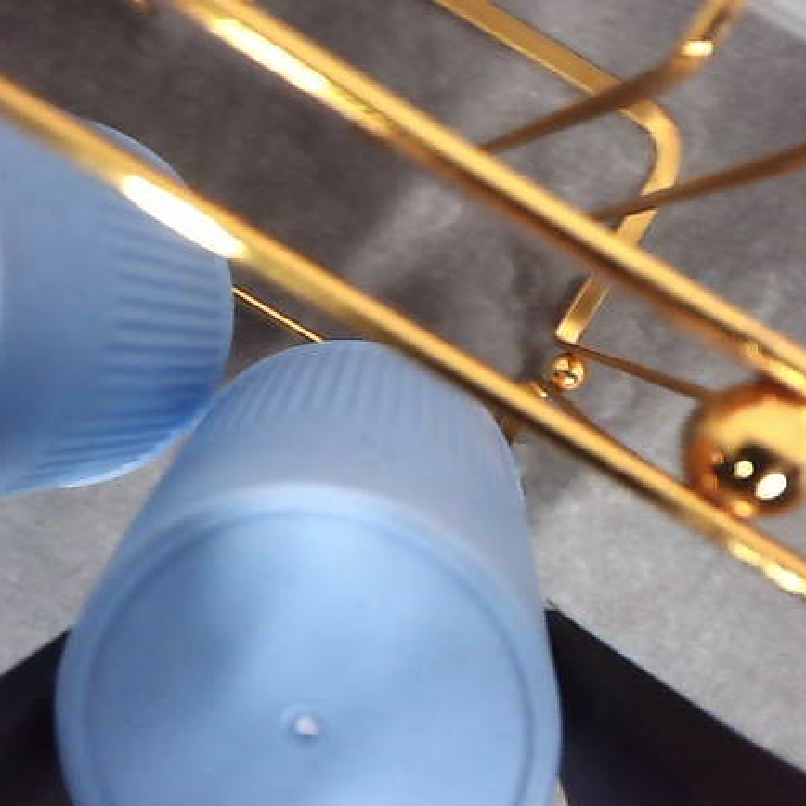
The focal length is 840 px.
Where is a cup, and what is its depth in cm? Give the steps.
Location: (312, 697)
Edge pixels: (80, 615), (543, 615)
Size in pixels = 543 − 80 = 463 px
Physical size ≈ 5.0 cm
Depth = focal length × physical size / size in pixels = 840 × 5.0 / 463 = 9.1 cm
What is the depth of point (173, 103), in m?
0.217
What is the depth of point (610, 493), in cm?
23.0
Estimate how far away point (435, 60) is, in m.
0.210
